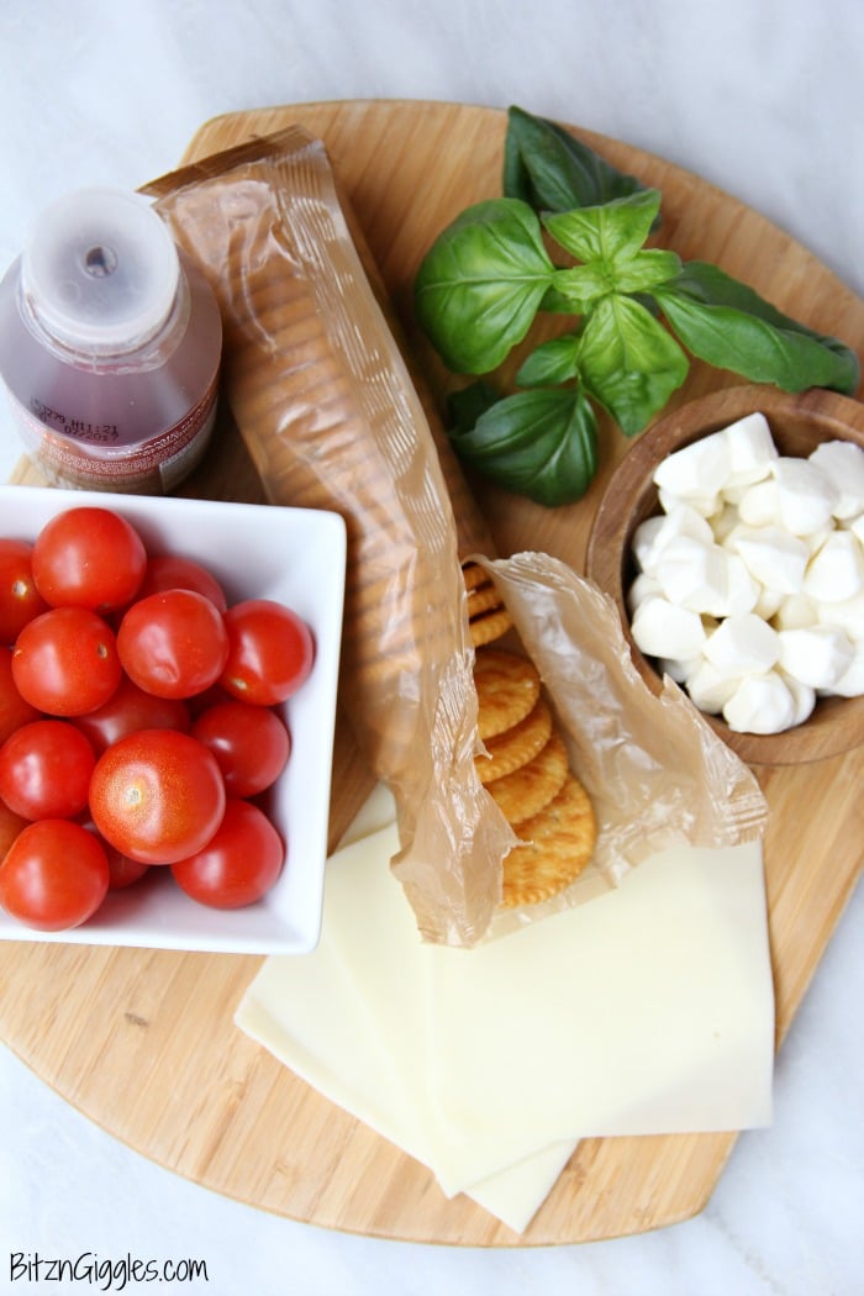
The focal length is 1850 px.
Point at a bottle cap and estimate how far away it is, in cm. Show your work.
Location: (100, 269)
Edges: (89, 188), (111, 351)
Size in the image = √((111 - 89)² + (351 - 188)²) = 164 px
True size ≈ 3.6 cm
Distance from the camera = focal length · true size / size in the image = 1850 · 3.6 / 164 = 40.6 cm
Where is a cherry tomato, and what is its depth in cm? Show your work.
Location: (157, 796)
Edges: (89, 786), (225, 804)
Size in the image = √((225 - 89)² + (804 - 786)²) = 137 px
True size ≈ 3.1 cm
Distance from the camera = focal length · true size / size in the image = 1850 · 3.1 / 137 = 41.9 cm
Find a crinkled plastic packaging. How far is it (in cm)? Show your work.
Location: (417, 543)
Edges: (204, 161), (605, 886)
Size in the image = √((605 - 204)² + (886 - 161)²) = 829 px
True size ≈ 21.2 cm
Distance from the camera = focal length · true size / size in the image = 1850 · 21.2 / 829 = 47.3 cm
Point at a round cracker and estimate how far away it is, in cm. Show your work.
Location: (551, 848)
Edges: (514, 907), (585, 793)
Size in the image = √((585 - 514)² + (907 - 793)²) = 134 px
True size ≈ 3.7 cm
Distance from the camera = focal length · true size / size in the image = 1850 · 3.7 / 134 = 51.1 cm
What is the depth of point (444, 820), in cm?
47.9
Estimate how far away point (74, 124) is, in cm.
53.8
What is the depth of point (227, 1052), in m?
0.504
